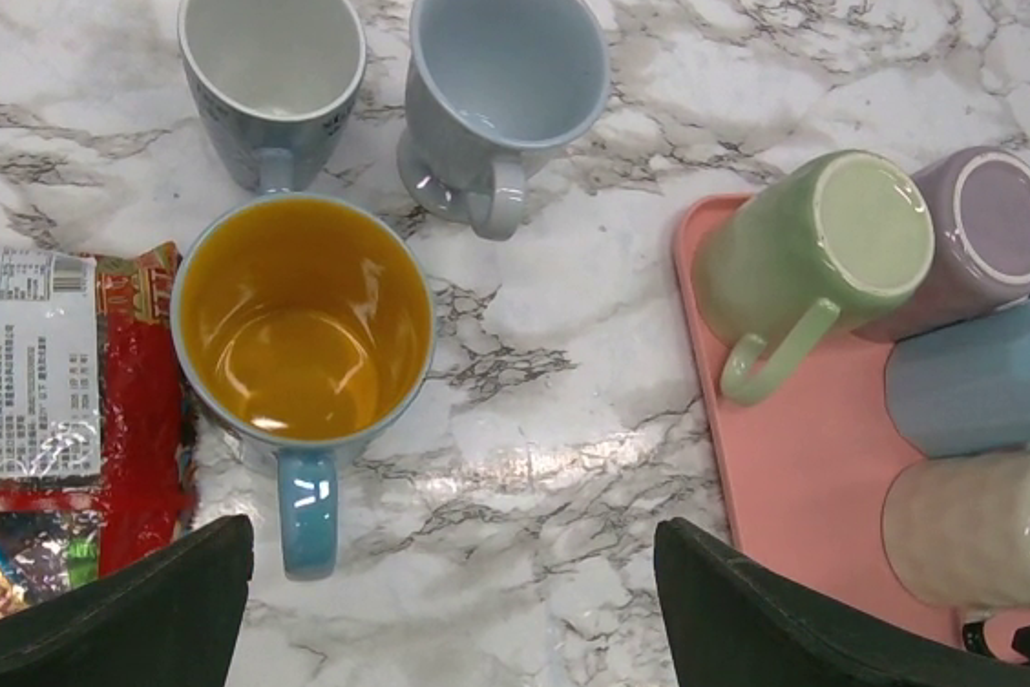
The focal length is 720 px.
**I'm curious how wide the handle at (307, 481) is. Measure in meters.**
about 0.018 meters

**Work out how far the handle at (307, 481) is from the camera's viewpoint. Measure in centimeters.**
about 23.3 centimeters

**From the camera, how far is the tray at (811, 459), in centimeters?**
about 41.5 centimeters

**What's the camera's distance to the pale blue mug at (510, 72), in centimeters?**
about 32.6 centimeters

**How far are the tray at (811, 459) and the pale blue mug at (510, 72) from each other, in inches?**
about 10.6 inches

